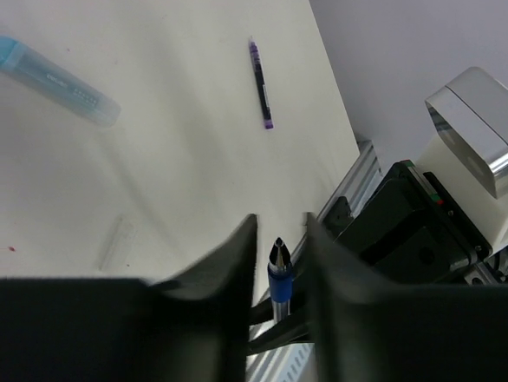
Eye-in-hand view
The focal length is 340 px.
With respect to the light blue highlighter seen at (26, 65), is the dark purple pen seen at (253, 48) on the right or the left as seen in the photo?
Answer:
right
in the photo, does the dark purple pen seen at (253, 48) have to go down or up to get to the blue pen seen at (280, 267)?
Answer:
down
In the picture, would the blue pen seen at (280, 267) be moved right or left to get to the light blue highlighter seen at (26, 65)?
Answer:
left
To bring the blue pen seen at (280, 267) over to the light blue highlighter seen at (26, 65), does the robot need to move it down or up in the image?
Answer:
up
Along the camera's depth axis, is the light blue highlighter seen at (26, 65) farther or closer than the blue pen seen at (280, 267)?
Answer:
farther
